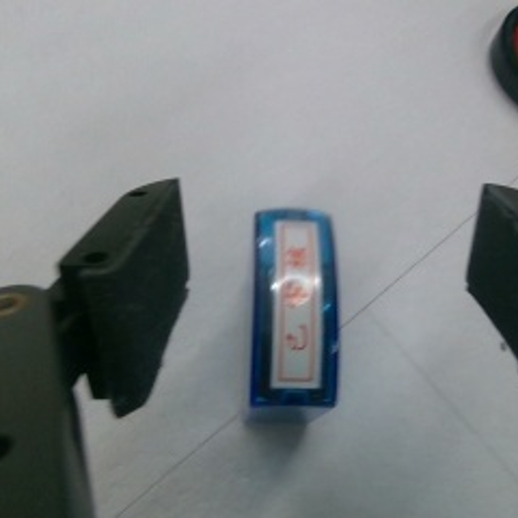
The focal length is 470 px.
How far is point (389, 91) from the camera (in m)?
0.202
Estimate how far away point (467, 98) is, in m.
0.206
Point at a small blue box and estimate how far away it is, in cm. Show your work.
Position in the image: (296, 294)
Edge pixels: (253, 315), (337, 315)
Size in the image = 337 − 253 = 84 px
True size ≈ 1.9 cm
Distance from the camera = focal length × true size / size in the image = 470 × 1.9 / 84 = 10.6 cm
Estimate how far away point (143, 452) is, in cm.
13.9
